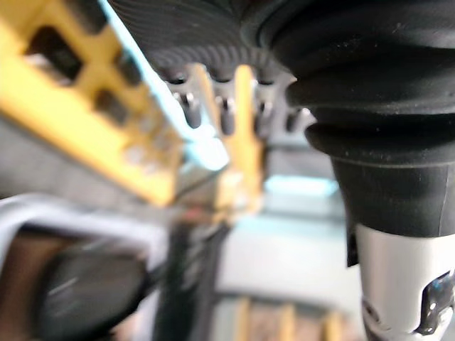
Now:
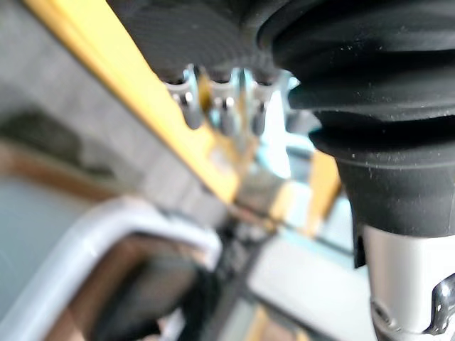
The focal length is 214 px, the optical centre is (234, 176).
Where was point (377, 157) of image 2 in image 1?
on the gripper
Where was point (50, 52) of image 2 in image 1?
out of view
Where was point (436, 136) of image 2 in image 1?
on the gripper
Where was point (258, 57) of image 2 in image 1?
on the gripper
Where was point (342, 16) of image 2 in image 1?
on the gripper
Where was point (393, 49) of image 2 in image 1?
on the gripper
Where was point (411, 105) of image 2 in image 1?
on the gripper
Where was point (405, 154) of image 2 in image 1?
on the gripper
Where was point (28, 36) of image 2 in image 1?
out of view
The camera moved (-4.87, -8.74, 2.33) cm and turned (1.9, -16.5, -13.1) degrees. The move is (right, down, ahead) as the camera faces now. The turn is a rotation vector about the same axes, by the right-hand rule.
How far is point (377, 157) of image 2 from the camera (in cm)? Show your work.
Same point in image 1: it moves with the camera, so can't triangulate
Depth ≈ 6.1 cm
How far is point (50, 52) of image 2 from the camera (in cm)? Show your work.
Same point in image 1: out of view, so can't triangulate
Depth ≈ 48.6 cm
